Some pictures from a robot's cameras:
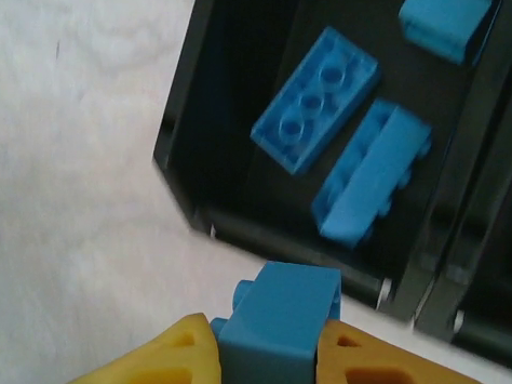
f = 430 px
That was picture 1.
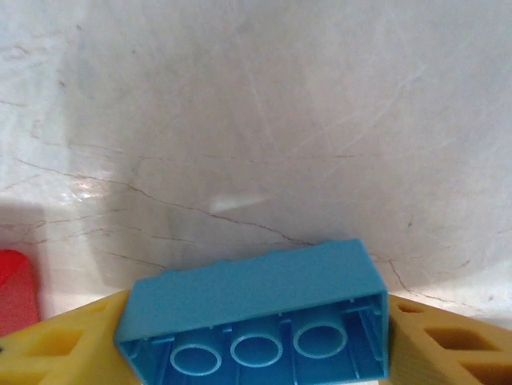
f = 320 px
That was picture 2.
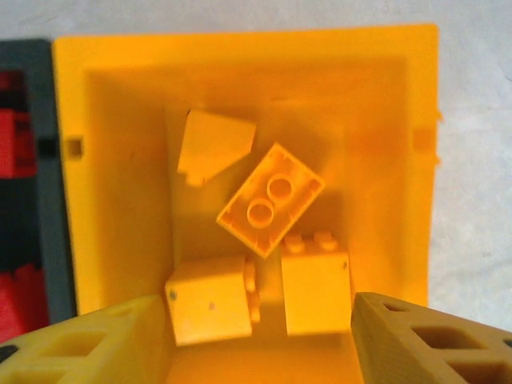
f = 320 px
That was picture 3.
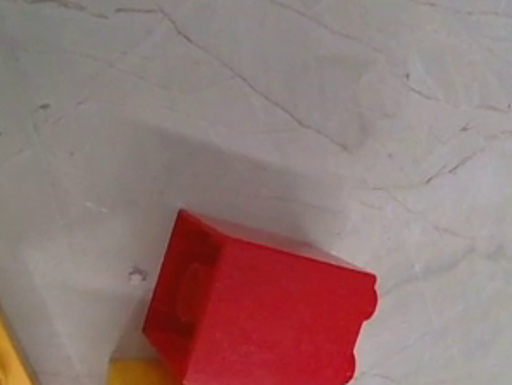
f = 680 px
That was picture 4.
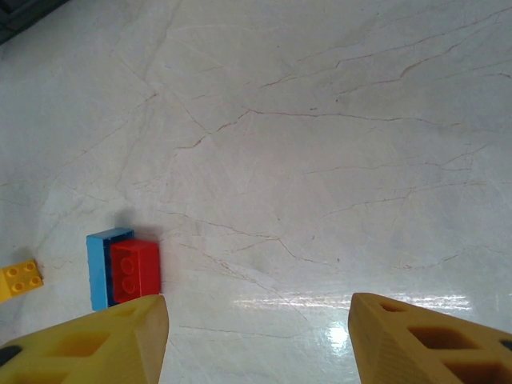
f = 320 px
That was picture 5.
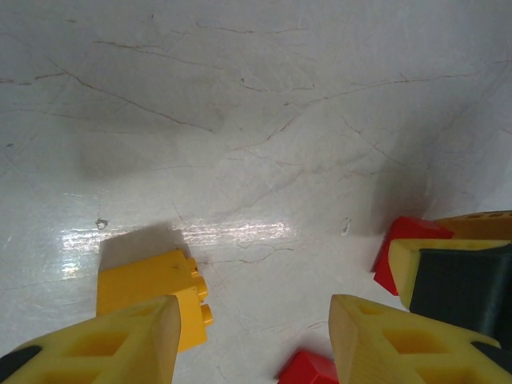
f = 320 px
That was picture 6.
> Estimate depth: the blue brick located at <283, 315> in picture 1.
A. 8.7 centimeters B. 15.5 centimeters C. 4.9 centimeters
A. 8.7 centimeters
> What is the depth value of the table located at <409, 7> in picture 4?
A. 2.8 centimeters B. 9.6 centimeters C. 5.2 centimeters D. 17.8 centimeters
D. 17.8 centimeters
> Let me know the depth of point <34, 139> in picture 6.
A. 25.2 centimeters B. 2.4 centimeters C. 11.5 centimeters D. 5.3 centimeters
C. 11.5 centimeters
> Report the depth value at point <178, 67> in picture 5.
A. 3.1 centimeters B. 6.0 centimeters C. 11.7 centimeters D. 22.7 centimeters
D. 22.7 centimeters
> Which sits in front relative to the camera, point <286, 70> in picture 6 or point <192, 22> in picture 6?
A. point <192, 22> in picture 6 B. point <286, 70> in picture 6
A. point <192, 22> in picture 6
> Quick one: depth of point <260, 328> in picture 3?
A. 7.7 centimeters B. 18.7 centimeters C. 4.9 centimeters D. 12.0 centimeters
B. 18.7 centimeters
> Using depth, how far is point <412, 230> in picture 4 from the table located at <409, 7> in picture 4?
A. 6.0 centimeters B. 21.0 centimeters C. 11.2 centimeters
A. 6.0 centimeters
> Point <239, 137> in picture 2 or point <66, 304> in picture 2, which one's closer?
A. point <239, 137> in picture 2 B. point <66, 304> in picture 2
A. point <239, 137> in picture 2
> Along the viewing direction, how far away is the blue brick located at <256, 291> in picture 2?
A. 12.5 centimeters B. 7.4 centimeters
B. 7.4 centimeters
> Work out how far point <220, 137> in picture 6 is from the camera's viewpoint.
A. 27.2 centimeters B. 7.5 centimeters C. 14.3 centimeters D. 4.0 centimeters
C. 14.3 centimeters
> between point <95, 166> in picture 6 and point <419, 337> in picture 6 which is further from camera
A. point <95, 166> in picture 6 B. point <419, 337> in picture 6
A. point <95, 166> in picture 6
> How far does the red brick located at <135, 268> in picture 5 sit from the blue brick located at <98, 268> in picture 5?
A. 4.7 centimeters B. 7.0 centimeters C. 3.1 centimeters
C. 3.1 centimeters
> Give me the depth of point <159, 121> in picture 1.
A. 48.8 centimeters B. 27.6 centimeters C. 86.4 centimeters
B. 27.6 centimeters
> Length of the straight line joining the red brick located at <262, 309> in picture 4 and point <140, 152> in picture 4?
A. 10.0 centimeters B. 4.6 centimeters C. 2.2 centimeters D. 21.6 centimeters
B. 4.6 centimeters
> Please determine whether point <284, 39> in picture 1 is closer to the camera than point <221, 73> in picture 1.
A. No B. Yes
A. No
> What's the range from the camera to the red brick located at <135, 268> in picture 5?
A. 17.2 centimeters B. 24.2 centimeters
B. 24.2 centimeters
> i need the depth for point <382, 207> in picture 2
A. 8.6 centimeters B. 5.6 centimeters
A. 8.6 centimeters
